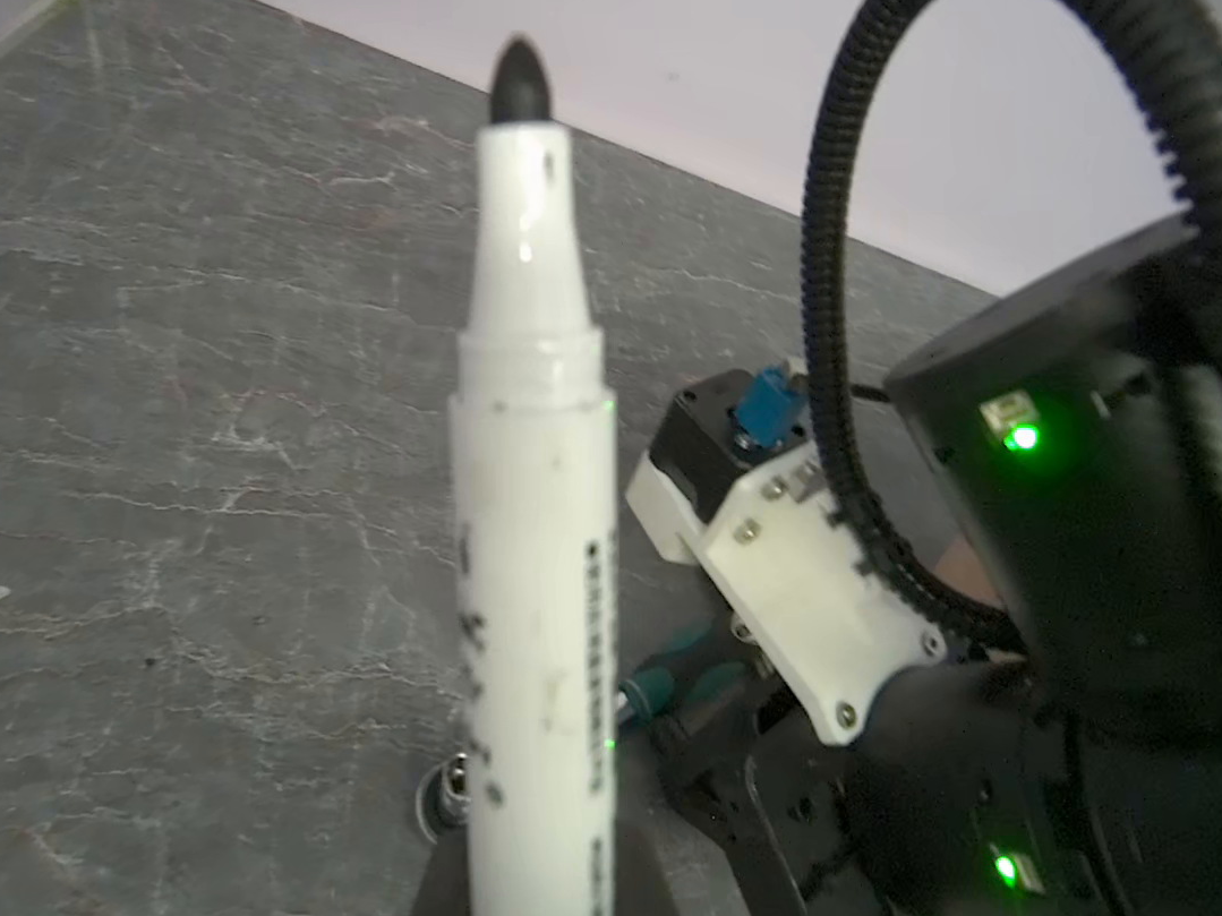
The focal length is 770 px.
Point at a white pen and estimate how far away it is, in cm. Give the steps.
Position in the image: (533, 481)
Endpoints: (458, 584), (616, 584)
Size in the image = 616 - 458 = 158 px
Actual size ≈ 1.3 cm
Distance from the camera = focal length × actual size / size in the image = 770 × 1.3 / 158 = 6.3 cm
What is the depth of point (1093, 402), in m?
0.114
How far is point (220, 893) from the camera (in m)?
0.229
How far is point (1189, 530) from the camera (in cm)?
11.2
